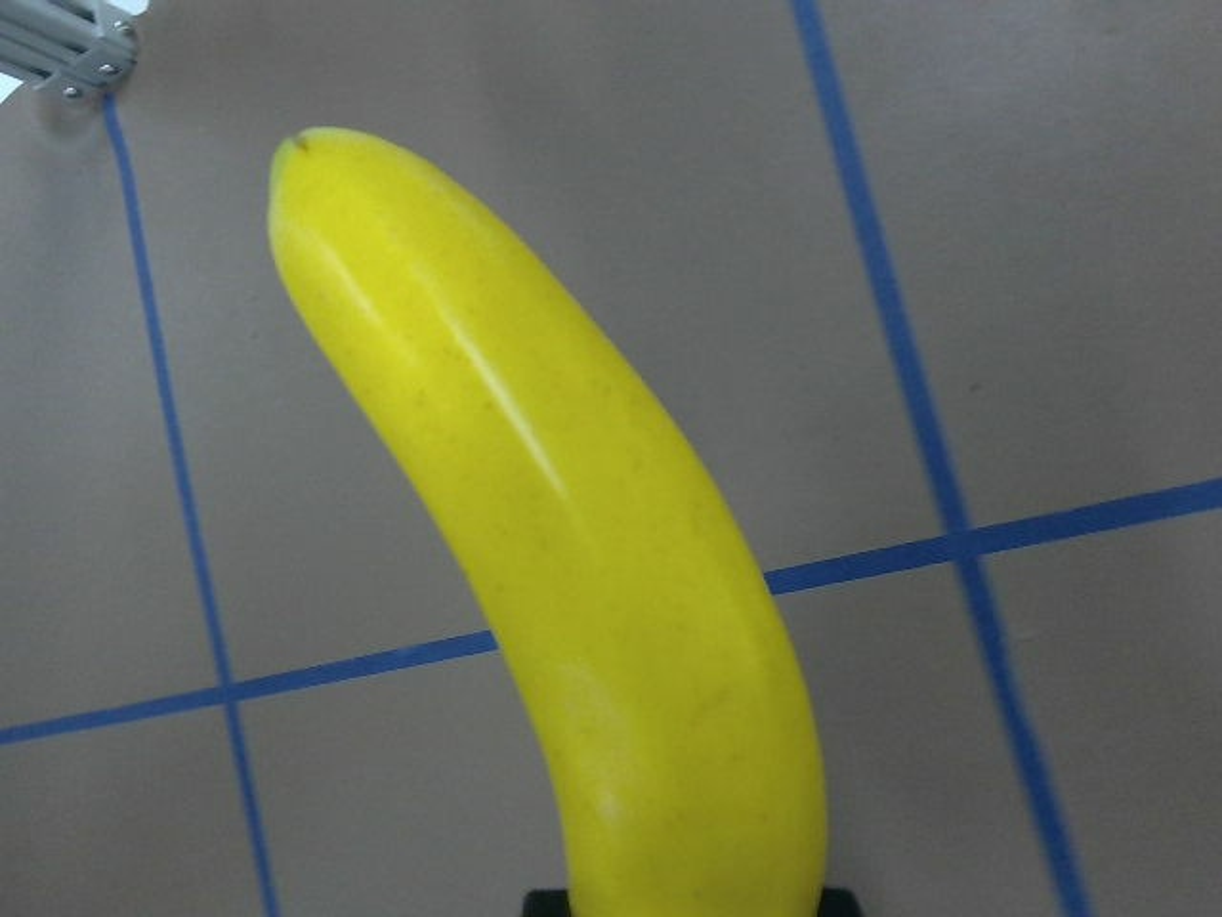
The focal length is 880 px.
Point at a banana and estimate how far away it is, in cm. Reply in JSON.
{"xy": [587, 526], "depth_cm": 11.7}
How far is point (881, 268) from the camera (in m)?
0.350
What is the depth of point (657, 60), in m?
0.387
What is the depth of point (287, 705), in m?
0.480
